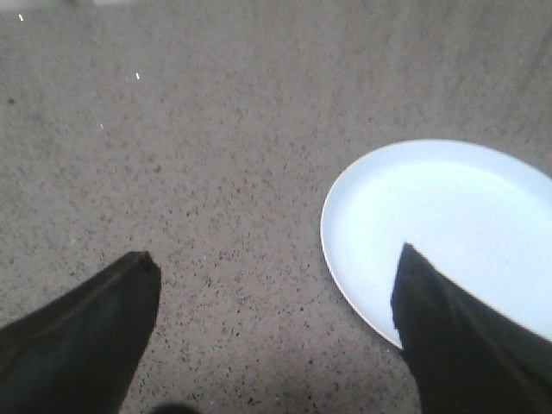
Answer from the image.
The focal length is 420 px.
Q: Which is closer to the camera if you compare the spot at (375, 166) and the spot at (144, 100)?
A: The spot at (375, 166).
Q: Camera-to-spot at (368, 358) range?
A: 255mm.
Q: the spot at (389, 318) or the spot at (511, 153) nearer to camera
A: The spot at (389, 318).
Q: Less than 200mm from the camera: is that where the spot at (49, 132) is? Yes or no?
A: No.
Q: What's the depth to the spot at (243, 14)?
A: 538mm.
